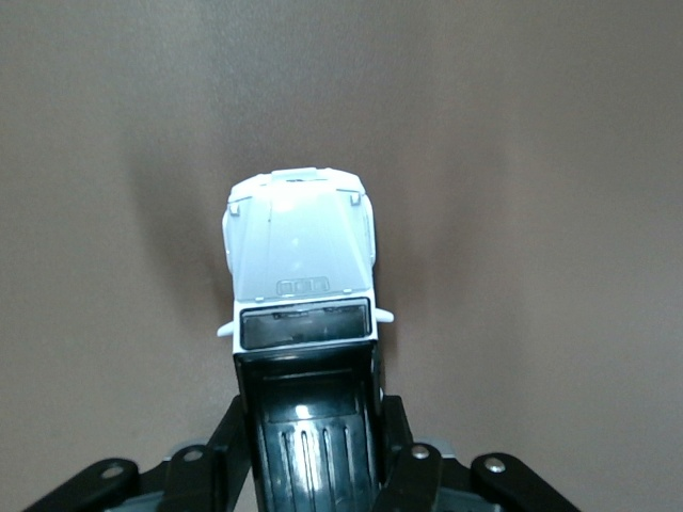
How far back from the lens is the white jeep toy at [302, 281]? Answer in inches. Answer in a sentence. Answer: The white jeep toy at [302, 281] is at a depth of 5.2 inches.
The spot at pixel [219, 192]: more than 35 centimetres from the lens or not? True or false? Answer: False.
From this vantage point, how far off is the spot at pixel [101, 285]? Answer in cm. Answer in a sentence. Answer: The distance between the lens and the spot at pixel [101, 285] is 16.0 centimetres.
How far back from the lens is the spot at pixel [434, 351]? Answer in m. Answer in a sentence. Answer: The camera is separated from the spot at pixel [434, 351] by 0.180 metres.
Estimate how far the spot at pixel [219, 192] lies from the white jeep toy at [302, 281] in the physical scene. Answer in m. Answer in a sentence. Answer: The straight-line distance between the white jeep toy at [302, 281] and the spot at pixel [219, 192] is 0.053 metres.
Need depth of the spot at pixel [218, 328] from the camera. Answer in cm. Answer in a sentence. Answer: The spot at pixel [218, 328] is at a depth of 16.8 centimetres.
